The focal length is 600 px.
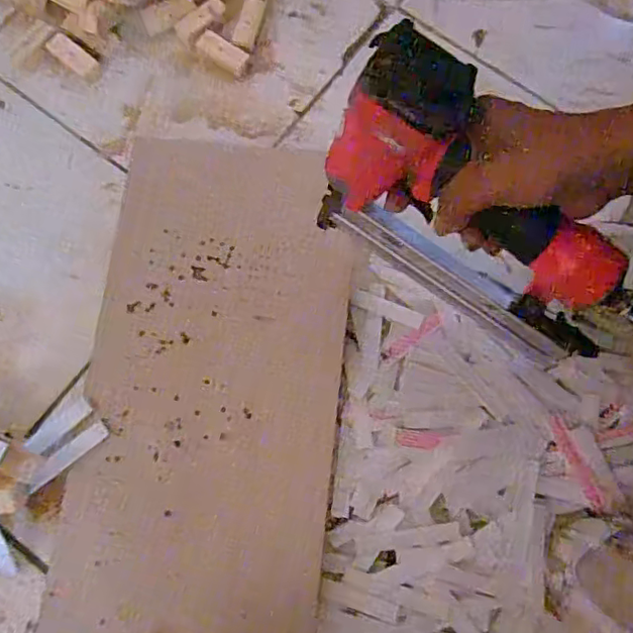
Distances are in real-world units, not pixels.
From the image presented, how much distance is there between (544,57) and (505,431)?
378 mm

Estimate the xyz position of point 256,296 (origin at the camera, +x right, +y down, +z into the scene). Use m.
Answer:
(-0.051, -0.018, 0.515)

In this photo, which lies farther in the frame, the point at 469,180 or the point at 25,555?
the point at 25,555

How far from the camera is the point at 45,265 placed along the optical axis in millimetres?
546

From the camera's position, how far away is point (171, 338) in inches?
20.01

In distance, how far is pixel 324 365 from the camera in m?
0.507

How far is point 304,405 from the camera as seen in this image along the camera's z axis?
1.635 ft

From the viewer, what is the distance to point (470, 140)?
0.346 m

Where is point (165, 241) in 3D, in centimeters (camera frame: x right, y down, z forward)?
(-13.3, -6.6, 53.1)

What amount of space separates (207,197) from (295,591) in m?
0.343

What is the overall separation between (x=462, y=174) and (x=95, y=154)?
37.0 cm

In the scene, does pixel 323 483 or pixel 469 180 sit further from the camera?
pixel 323 483

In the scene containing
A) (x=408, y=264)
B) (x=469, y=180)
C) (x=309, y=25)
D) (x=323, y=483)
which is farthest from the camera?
(x=309, y=25)

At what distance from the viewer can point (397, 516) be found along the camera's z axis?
476 millimetres

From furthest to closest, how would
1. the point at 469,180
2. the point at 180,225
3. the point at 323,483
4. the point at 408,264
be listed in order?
the point at 180,225 > the point at 323,483 > the point at 408,264 > the point at 469,180

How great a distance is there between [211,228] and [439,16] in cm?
32.3

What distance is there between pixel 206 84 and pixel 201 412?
31.5 centimetres

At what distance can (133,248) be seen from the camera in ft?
1.742

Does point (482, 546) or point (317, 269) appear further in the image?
point (317, 269)

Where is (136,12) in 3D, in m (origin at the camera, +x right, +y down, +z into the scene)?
(-0.173, -0.294, 0.578)

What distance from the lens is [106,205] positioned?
554 mm

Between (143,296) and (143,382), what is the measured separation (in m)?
0.074

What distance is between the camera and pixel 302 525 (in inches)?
19.13
